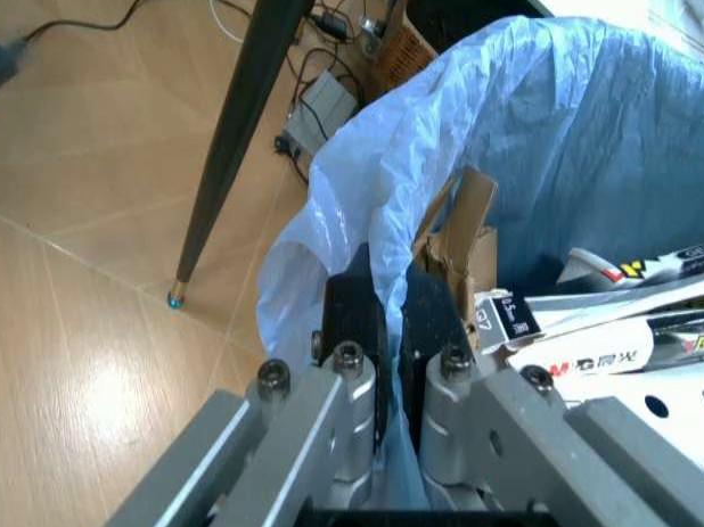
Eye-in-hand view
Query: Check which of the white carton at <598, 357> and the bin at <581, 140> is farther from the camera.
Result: the bin
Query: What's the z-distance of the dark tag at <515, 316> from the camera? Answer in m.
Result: 0.190 m
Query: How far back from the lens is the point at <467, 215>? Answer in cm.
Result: 17.7 cm
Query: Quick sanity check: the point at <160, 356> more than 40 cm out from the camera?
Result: yes
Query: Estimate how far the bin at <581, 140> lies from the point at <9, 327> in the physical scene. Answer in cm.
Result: 92.0 cm
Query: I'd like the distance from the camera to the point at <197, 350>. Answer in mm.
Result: 817 mm
